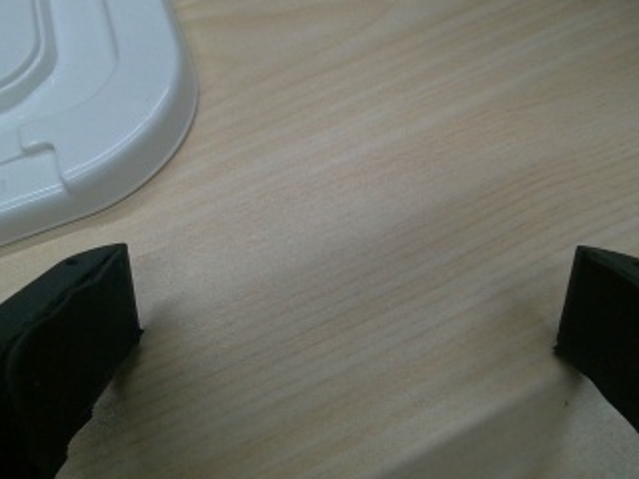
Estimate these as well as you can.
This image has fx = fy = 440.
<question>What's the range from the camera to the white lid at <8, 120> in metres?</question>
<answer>0.115 metres</answer>
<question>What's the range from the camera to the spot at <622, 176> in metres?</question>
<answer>0.120 metres</answer>
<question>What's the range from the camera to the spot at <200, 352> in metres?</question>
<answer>0.097 metres</answer>
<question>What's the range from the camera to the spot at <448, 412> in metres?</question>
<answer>0.093 metres</answer>
